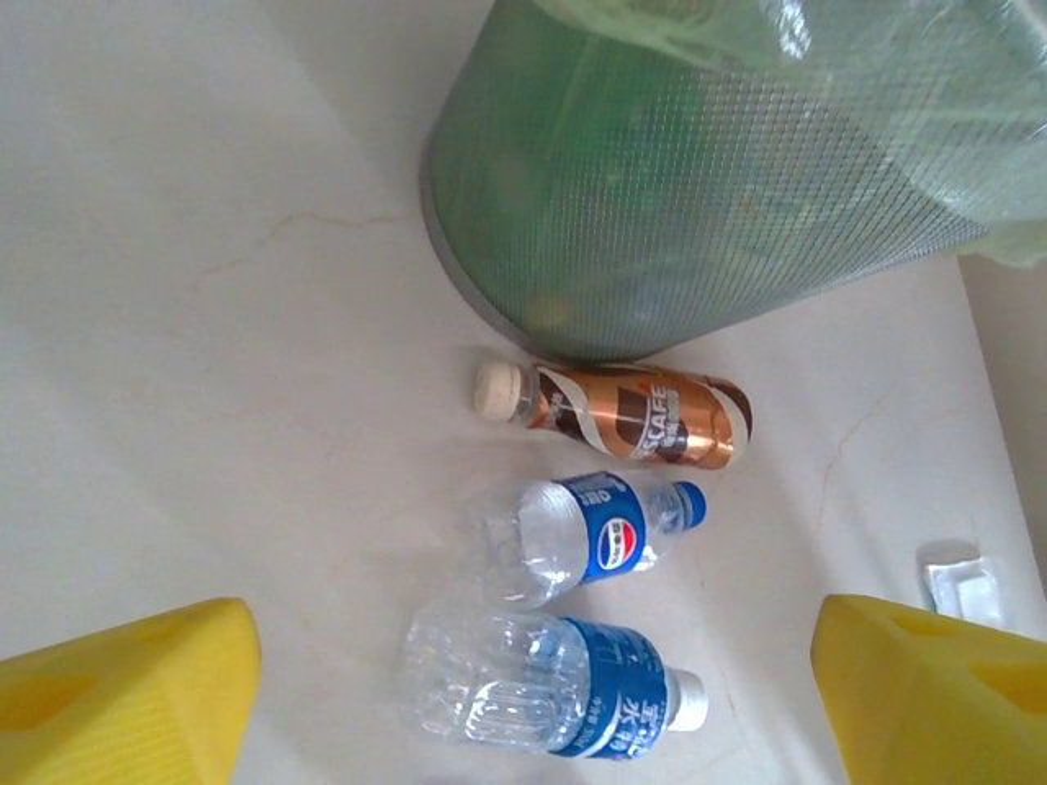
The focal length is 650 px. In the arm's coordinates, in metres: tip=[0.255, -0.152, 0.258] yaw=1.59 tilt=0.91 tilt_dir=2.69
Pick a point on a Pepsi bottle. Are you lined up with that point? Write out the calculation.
Pepsi bottle: pixel (581, 537)
Where the gripper would land, going straight down: (270, 619)
Offset right in the image ≈ 0.131 m
Offset up in the image ≈ 0.036 m
Image right, in the arm's axes = (cos(yaw), sin(yaw)) = (cos(1.59), sin(1.59)) = (-0.019, 1.000)
Image up, in the arm's axes = (-sin(yaw), cos(yaw)) = (-1.000, -0.019)
Move = offset right · image right + offset up · image up = 0.131 · (-0.019, 1.000) + 0.036 · (-1.000, -0.019) = (-0.038, 0.130) m
Target = tip + move = (0.255, -0.152) + (-0.038, 0.130) = (0.217, -0.022) m
Distance to move = √((-0.038)² + 0.130²) = 0.135 m
Lined up (within 0.02 m)? 0.135 ≥ 0.02, so no
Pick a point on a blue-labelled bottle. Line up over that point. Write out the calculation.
Blue-labelled bottle: pixel (548, 687)
Where the gripper would land, going straight down: (270, 619)
Offset right in the image ≈ 0.113 m
Offset up in the image ≈ -0.030 m
Image right, in the arm's axes = (cos(yaw), sin(yaw)) = (cos(1.59), sin(1.59)) = (-0.019, 1.000)
Image up, in the arm's axes = (-sin(yaw), cos(yaw)) = (-1.000, -0.019)
Move = offset right · image right + offset up · image up = 0.113 · (-0.019, 1.000) + (-0.030) · (-1.000, -0.019) = (0.028, 0.114) m
Target = tip + move = (0.255, -0.152) + (0.028, 0.114) = (0.283, -0.038) m
Distance to move = √(0.028² + 0.114²) = 0.117 m
Already lined up (within 0.02 m)? 0.117 ≥ 0.02, so no
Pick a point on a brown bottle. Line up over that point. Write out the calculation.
Brown bottle: pixel (640, 412)
Where the gripper would land, going straight down: (270, 619)
Offset right in the image ≈ 0.175 m
Offset up in the image ≈ 0.107 m
Image right, in the arm's axes = (cos(yaw), sin(yaw)) = (cos(1.59), sin(1.59)) = (-0.019, 1.000)
Image up, in the arm's axes = (-sin(yaw), cos(yaw)) = (-1.000, -0.019)
Move = offset right · image right + offset up · image up = 0.175 · (-0.019, 1.000) + 0.107 · (-1.000, -0.019) = (-0.110, 0.173) m
Target = tip + move = (0.255, -0.152) + (-0.110, 0.173) = (0.145, 0.021) m
Distance to move = √((-0.110)² + 0.173²) = 0.205 m
Already lined up (within 0.02 m)? 0.205 ≥ 0.02, so no
